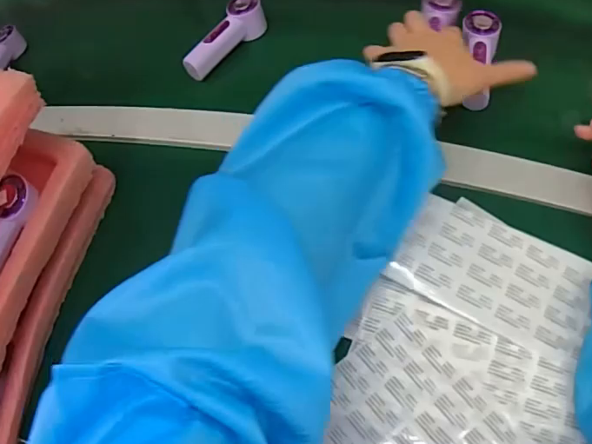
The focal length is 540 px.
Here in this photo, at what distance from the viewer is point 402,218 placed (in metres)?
0.35

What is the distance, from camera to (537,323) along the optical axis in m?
0.35

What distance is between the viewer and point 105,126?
53.8 cm

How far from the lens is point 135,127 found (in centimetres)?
53.2

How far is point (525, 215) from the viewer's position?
1.333 feet

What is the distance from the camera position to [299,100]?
356 mm

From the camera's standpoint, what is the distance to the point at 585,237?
1.274ft

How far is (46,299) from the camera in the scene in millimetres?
417

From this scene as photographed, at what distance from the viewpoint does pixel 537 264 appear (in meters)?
0.37
